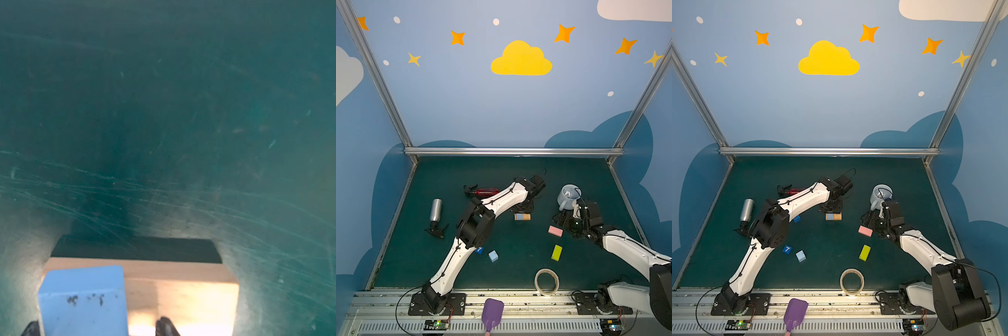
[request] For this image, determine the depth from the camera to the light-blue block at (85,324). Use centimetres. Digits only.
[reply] 7.6
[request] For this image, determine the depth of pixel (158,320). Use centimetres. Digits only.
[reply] 9.1
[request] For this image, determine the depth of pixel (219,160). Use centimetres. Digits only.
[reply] 10.9
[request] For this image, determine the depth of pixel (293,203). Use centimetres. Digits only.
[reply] 11.8
